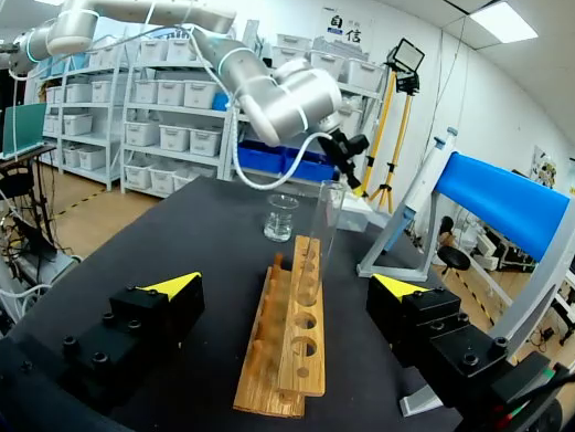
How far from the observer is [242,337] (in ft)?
0.849

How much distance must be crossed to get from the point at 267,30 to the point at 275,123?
2270 millimetres

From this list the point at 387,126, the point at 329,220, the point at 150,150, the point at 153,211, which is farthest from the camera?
the point at 387,126

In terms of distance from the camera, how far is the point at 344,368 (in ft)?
0.772

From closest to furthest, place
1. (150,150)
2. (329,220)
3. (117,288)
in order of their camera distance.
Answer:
(329,220) → (117,288) → (150,150)

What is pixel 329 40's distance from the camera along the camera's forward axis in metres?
1.855

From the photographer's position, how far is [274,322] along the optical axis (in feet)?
0.910

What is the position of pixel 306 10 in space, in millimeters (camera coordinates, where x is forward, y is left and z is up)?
(1717, -200, 2121)

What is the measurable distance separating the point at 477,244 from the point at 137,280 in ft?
10.294

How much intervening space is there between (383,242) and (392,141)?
2.196m

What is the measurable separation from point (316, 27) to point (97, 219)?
282.2cm

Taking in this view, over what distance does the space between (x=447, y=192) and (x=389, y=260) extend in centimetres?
25.8

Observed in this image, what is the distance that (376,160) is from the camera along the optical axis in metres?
2.293

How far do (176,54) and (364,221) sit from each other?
2.131m

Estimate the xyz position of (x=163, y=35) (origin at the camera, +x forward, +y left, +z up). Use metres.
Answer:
(1.805, 1.456, 2.046)

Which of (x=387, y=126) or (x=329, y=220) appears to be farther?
(x=387, y=126)

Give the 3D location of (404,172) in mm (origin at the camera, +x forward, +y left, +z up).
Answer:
(2349, -1315, 461)

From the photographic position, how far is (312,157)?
2182 millimetres

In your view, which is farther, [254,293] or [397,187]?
[397,187]

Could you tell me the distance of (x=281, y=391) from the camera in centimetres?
13.5

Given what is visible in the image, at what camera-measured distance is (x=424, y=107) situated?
80.53 inches

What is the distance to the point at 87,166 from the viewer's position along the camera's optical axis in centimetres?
205.6

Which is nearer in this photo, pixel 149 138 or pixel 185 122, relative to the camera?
pixel 149 138
